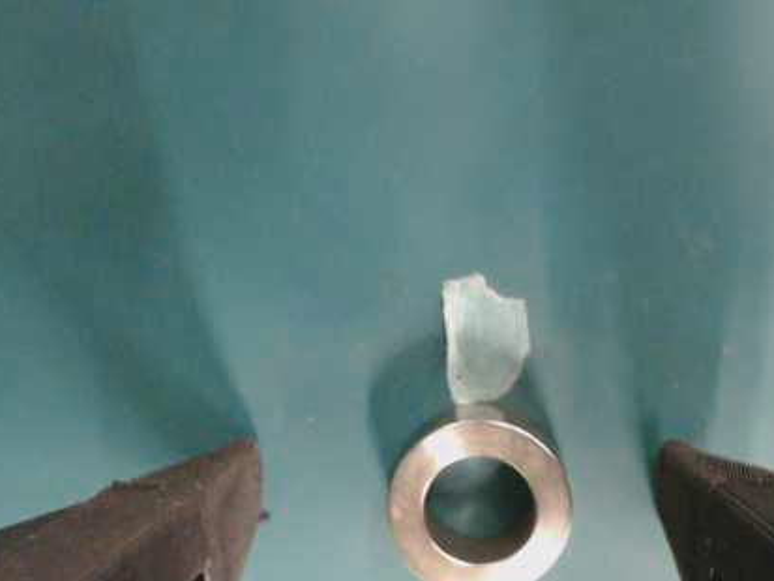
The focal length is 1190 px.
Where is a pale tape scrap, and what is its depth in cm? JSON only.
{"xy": [484, 336], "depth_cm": 15.0}
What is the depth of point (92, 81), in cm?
14.1
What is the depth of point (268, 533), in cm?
15.6
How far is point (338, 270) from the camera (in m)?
0.147
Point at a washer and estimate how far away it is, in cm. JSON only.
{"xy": [480, 506], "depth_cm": 15.8}
